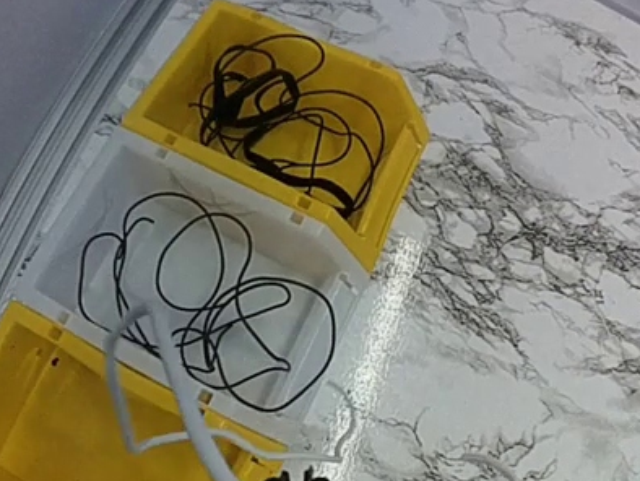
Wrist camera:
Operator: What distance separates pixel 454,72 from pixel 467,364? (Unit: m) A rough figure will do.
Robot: About 0.25 metres
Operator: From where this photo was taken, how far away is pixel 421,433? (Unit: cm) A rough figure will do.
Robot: About 36 centimetres
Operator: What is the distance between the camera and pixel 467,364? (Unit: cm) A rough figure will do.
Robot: About 38 centimetres
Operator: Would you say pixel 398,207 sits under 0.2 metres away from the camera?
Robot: No
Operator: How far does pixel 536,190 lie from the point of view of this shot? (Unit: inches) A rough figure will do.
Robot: About 17 inches
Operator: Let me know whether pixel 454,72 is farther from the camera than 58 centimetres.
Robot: No
